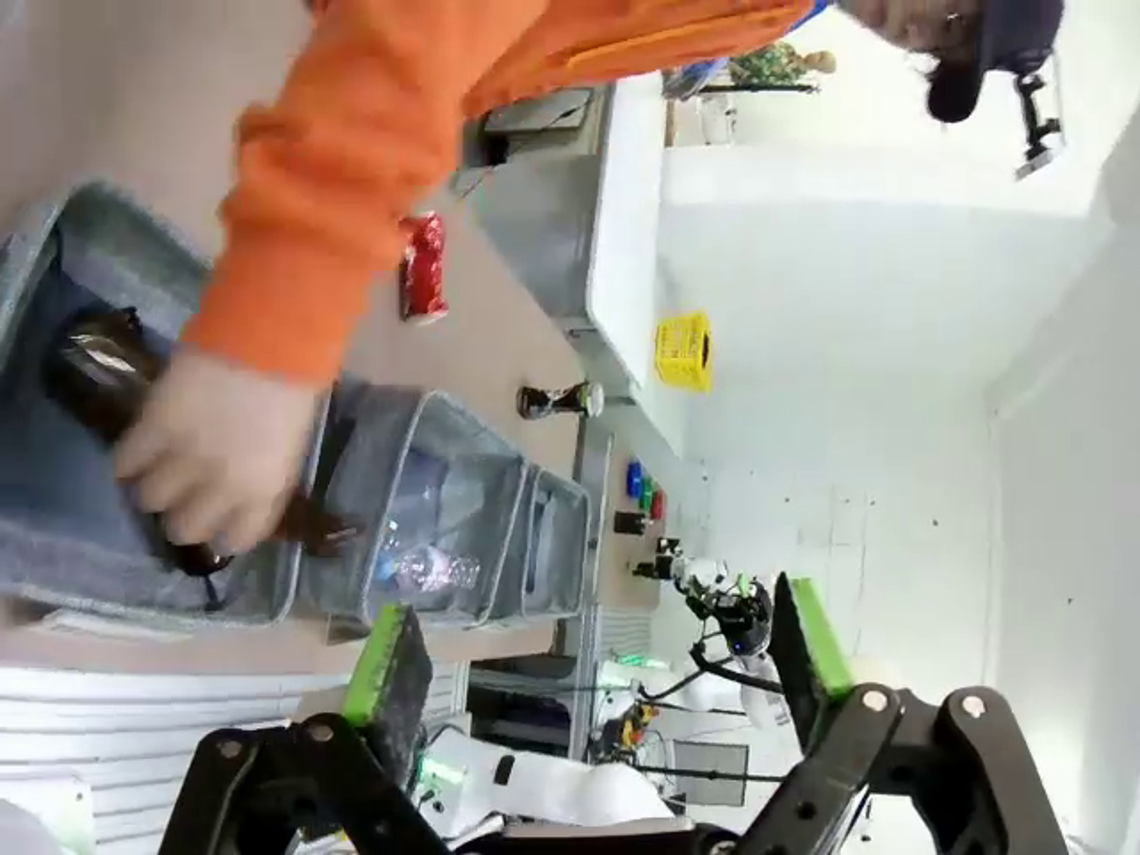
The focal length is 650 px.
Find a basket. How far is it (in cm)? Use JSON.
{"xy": [683, 357], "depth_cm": 246.3}
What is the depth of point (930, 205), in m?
1.97
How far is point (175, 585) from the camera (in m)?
0.41
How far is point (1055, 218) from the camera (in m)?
1.80
